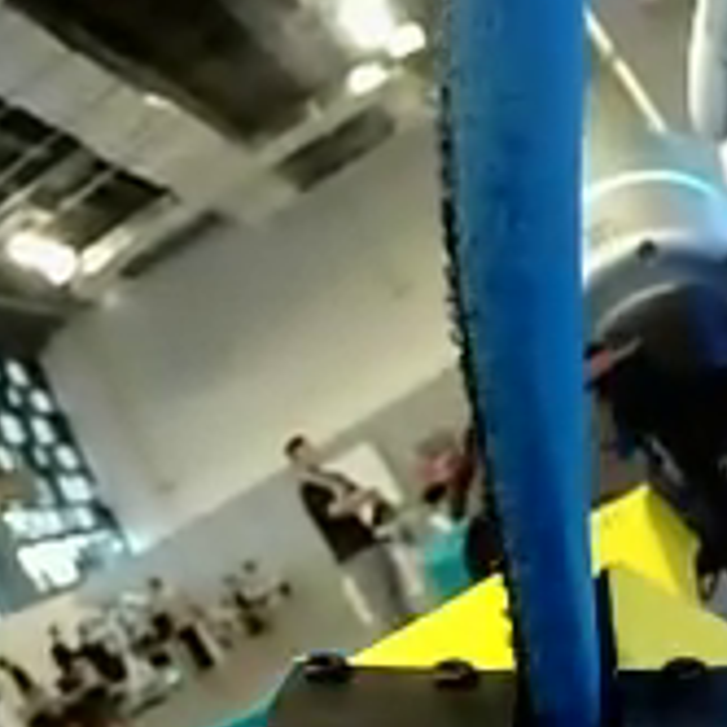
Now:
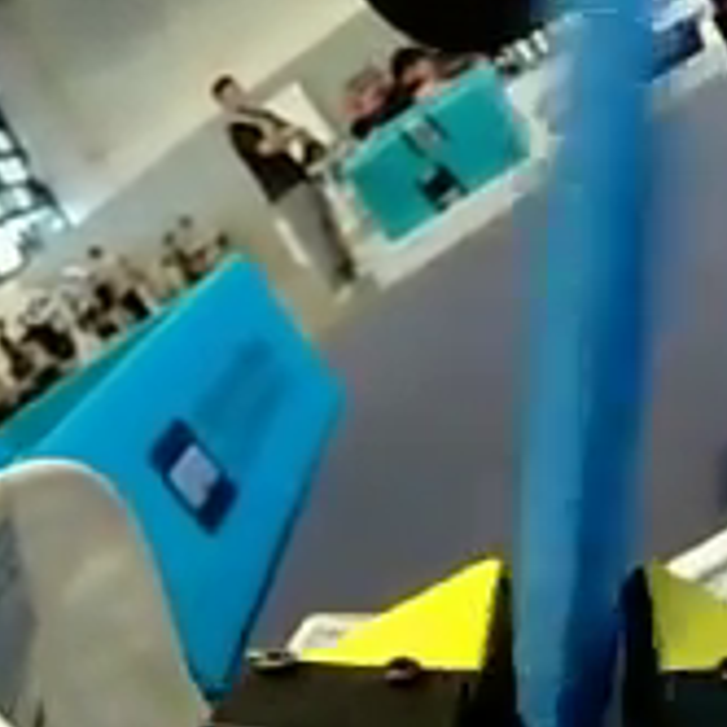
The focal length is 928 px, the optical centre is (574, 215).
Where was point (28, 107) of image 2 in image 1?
[97, 429]
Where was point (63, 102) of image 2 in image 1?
[133, 430]
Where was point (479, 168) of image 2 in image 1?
hidden
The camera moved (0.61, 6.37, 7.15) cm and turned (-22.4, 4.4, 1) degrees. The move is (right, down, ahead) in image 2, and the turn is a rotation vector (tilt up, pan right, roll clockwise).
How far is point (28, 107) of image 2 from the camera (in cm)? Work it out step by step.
Match in image 1: (97, 429)
Lens distortion: too large to triangulate
Estimated depth ~ 753.4 cm
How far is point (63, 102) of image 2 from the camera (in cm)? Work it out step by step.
Match in image 1: (133, 430)
Lens distortion: too large to triangulate
Estimated depth ~ 751.3 cm
